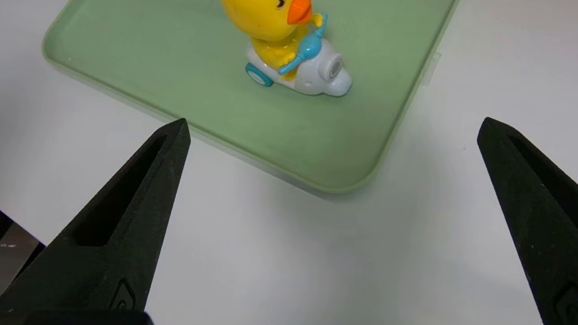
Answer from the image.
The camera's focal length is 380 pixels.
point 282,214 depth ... 283 mm
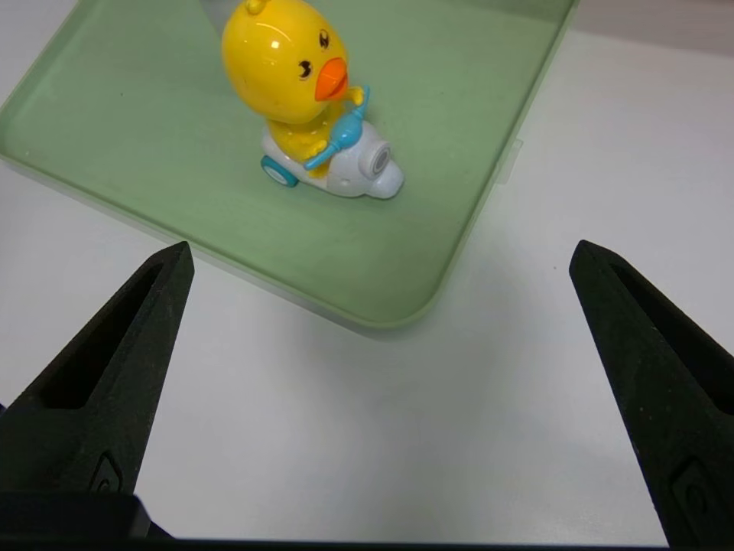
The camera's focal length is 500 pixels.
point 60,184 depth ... 347 mm
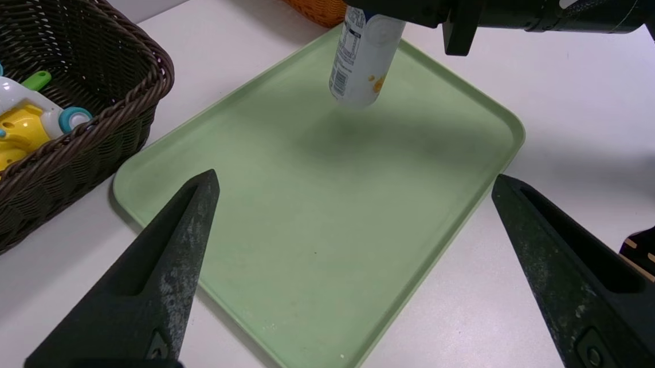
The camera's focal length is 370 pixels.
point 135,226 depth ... 321 mm
